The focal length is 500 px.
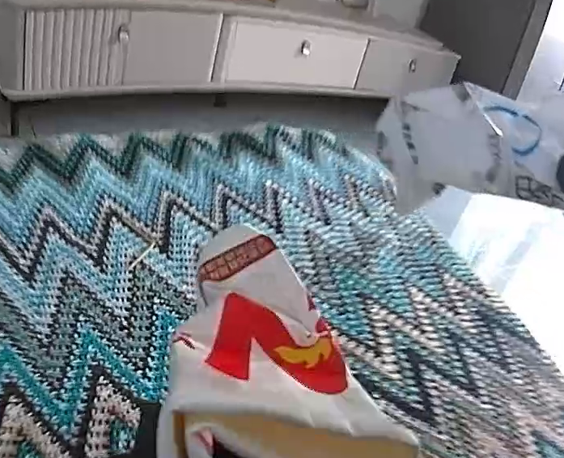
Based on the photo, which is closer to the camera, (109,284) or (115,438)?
(115,438)

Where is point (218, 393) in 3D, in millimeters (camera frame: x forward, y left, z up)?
(103, 13, -36)

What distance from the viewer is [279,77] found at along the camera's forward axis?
5.458 ft

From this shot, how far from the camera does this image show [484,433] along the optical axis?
25.3cm

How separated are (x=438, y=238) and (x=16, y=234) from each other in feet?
1.06

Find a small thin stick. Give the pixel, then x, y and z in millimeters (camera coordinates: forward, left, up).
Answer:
(144,254), at (294, 83, -15)

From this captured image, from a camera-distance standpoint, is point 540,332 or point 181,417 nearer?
point 181,417

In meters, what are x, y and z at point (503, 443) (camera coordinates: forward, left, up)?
(0.251, -0.135, -0.118)

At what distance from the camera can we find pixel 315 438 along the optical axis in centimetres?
9.9

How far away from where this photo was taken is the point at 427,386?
271mm

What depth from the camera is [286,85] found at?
1697 mm

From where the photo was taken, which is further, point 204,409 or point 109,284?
point 109,284

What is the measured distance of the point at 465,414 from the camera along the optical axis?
26.0cm

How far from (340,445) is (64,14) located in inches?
52.30

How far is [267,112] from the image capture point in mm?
1762

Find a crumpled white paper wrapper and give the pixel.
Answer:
[264, 358]

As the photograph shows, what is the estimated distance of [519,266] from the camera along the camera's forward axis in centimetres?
144.7

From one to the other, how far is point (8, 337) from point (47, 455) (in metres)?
0.07

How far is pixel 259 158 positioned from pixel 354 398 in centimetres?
33.4
